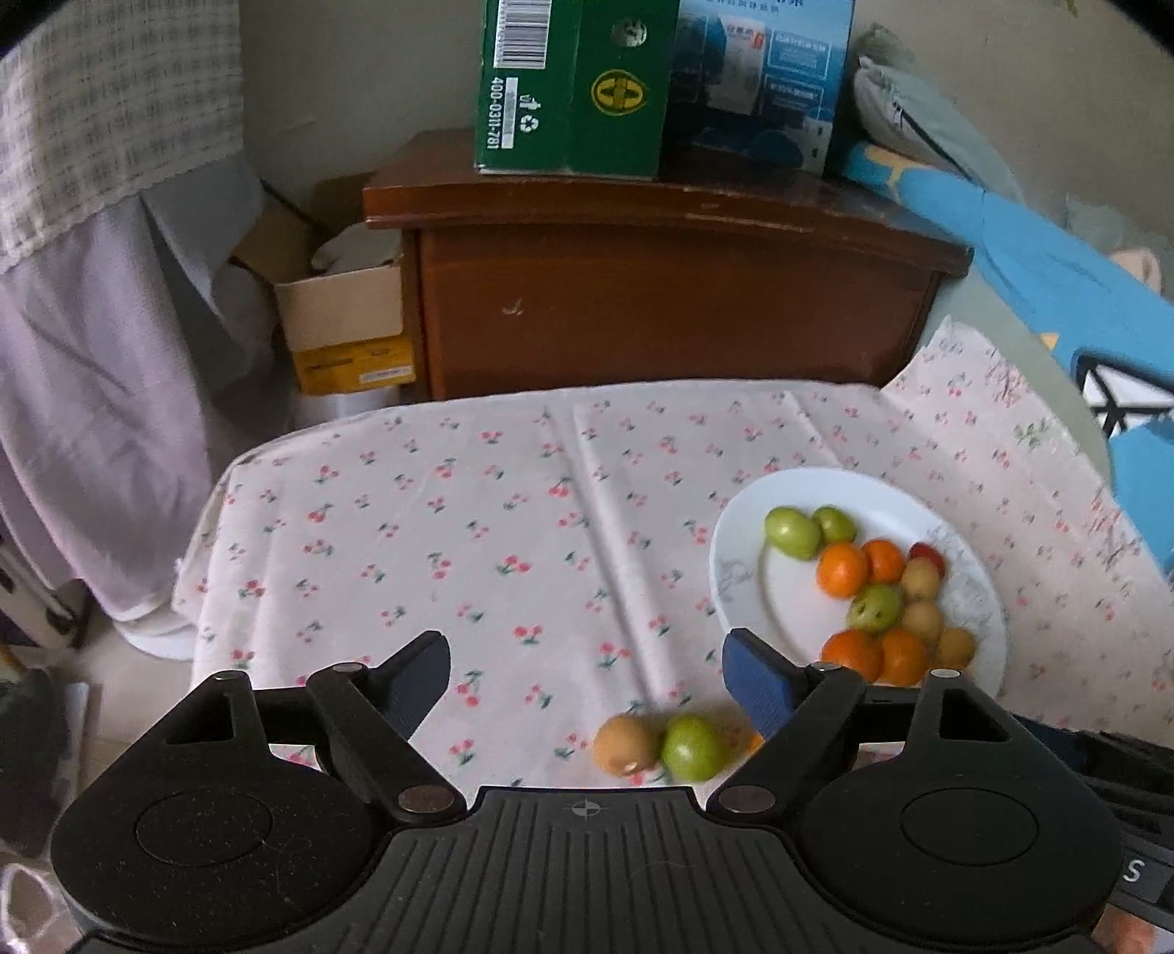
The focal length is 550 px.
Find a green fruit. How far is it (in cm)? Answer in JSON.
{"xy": [792, 531], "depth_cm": 29.9}
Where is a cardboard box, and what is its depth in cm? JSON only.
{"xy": [572, 74], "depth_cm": 24.5}
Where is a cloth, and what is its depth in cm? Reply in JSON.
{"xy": [544, 531], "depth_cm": 31.7}
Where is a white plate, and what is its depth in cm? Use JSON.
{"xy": [764, 591], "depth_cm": 29.0}
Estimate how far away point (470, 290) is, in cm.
34.6
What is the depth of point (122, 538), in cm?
39.6
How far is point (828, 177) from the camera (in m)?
0.480
